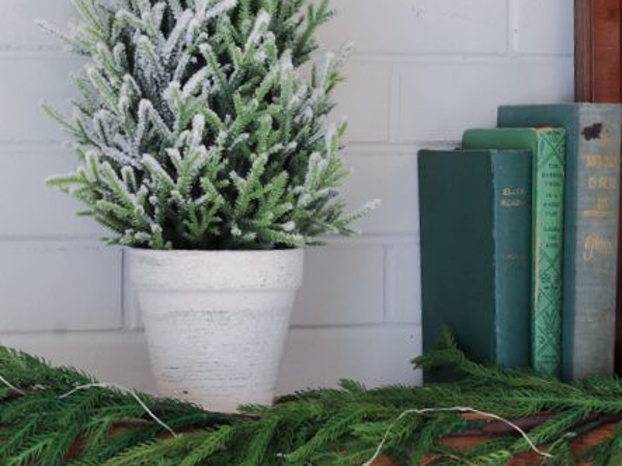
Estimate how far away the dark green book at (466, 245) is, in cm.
223.5
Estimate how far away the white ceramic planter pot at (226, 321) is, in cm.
216.6
